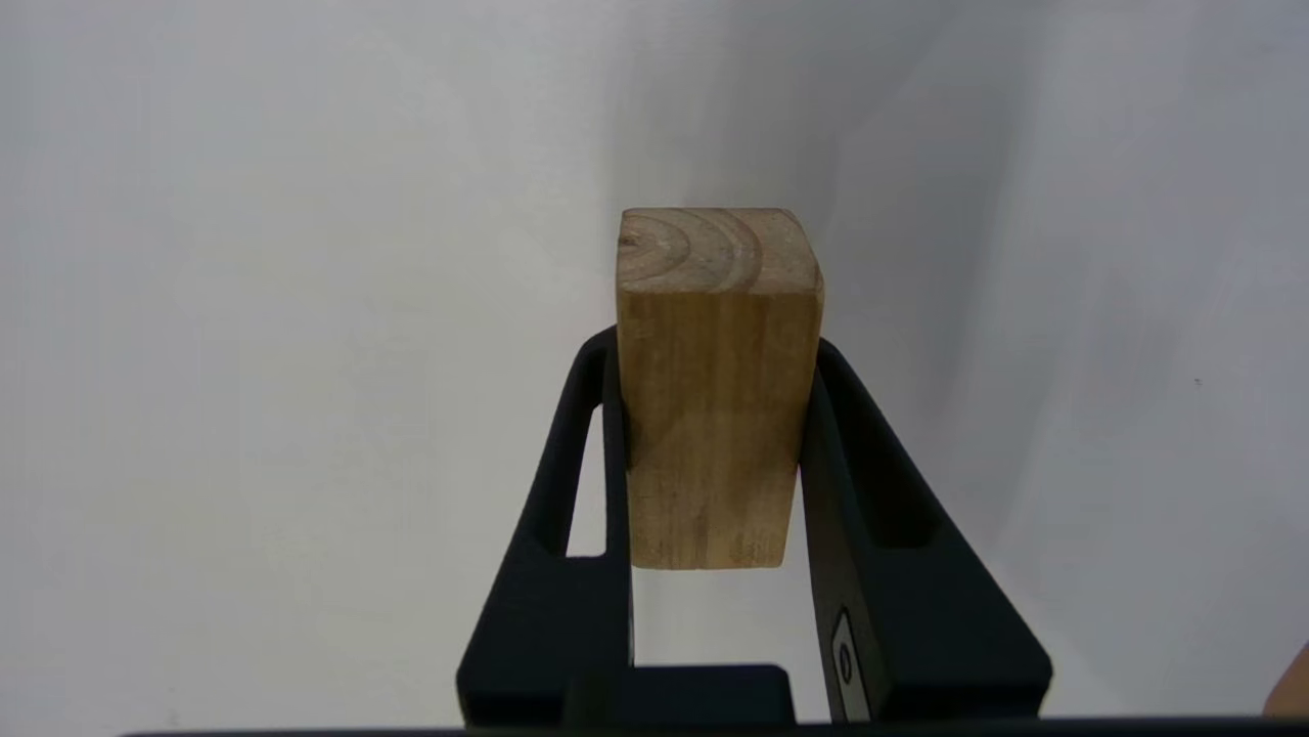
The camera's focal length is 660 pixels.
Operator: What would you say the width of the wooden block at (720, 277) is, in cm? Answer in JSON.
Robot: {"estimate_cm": 2.9}
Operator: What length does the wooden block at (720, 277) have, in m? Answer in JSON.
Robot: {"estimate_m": 0.066}
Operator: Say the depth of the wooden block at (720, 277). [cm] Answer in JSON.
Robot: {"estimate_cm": 9.8}
